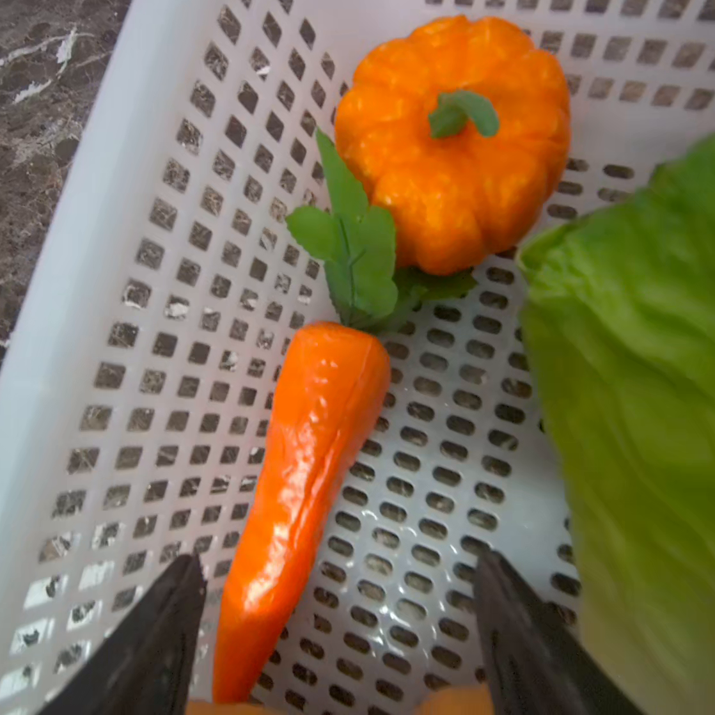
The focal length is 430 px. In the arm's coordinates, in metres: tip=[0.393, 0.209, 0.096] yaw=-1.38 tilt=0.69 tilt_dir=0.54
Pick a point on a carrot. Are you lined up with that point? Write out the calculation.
Carrot: pixel (316, 453)
Where the gripper would land if it went straight down: (384, 505)
Error right in the picture ~ -0.017 m
Error up in the picture ~ 0.021 m
Picture right, in the arm's axes = (cos(yaw), sin(yaw)) = (cos(-1.38), sin(-1.38)) = (0.190, -0.982)
Picture up, in the arm's axes = (-sin(yaw), cos(yaw)) = (0.982, 0.190)
Move = error right * picture right + error up * picture up = -0.017 * (0.190, -0.982) + 0.021 * (0.982, 0.190) = (0.017, 0.021) m
Target = tip + move = (0.393, 0.209) + (0.017, 0.021) = (0.410, 0.230) m
Length of the move = sqrt(0.017**2 + 0.021**2) = 0.027 m
Lined up (within 0.02 m)? 0.027 >= 0.02, so no
